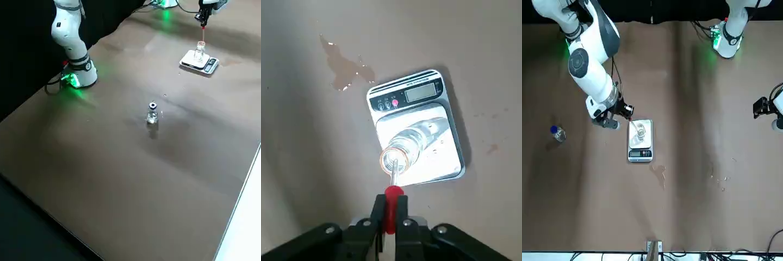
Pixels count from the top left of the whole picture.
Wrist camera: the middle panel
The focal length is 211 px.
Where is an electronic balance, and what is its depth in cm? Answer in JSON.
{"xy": [417, 126], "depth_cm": 37.6}
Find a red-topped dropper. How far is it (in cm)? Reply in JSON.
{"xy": [393, 193], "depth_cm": 15.1}
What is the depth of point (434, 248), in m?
0.099
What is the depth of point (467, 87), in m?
0.372
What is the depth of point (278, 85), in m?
0.471
